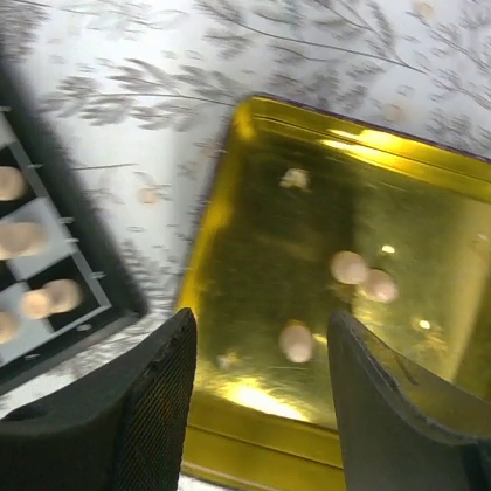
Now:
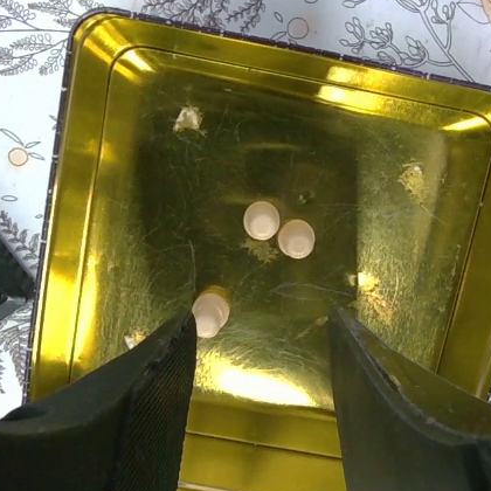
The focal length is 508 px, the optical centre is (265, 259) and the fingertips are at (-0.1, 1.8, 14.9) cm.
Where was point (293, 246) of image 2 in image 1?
[375, 292]
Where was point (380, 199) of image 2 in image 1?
[448, 259]
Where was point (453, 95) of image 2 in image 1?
out of view
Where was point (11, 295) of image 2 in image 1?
[131, 310]
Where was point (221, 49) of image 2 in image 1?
[331, 126]
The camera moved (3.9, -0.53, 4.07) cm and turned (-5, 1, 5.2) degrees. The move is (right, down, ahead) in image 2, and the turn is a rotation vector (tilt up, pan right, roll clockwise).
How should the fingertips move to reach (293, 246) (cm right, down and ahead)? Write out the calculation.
Match in image 1: (375, 292)
Lens distortion: small
Without the rotation = (375, 292) rotated by (5, -1, -5.2) degrees = (366, 238)
Disparity in x = 366 - 293 = 73 px
Pixels from centre = 366 - 265 = 101 px
Depth = (focal length * move right - pixels from centre * move ahead) / disparity = (508 * 3.9 - 101 * 4.07) / 73 = (1981.2 - 411.07) / 73 = 1570.13 / 73 = 21.5 cm
Right of the camera = (x - centre x) * depth / focal length = (293 - 265) * 21.5 / 508 = 1.2 cm
Down from the camera = (y - centre y) * depth / focal length = (246 - 259) * 21.5 / 508 = -0.6 cm
From the fingertips = (right, down, depth) - fingertips = (1.2, -0.6, 21.5) - (-0.1, 1.8, 14.9) = (1.3, -2.4, 6.6) cm
Would closing now pinch that exact spot? no
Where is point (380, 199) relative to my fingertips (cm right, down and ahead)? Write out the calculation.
Match in image 1: (448, 259)
Lens distortion: small
Without the rotation = (448, 259) rotated by (5, -1, -5.2) degrees = (436, 199)
Disparity in x = 436 - 380 = 56 px
Pixels from centre = 436 - 265 = 171 px
Depth = (focal length * move right - pixels from centre * move ahead) / disparity = (508 * 3.9 - 171 * 4.07) / 56 = (1981.2 - 695.97) / 56 = 1285.23 / 56 = 23.0 cm
Right of the camera = (x - centre x) * depth / focal length = (380 - 265) * 23.0 / 508 = 5.2 cm
Down from the camera = (y - centre y) * depth / focal length = (199 - 259) * 23.0 / 508 = -2.7 cm
From the fingertips = (right, down, depth) - fingertips = (5.2, -2.7, 23.0) - (-0.1, 1.8, 14.9) = (5.3, -4.5, 8.1) cm
Would closing now pinch that exact spot? no
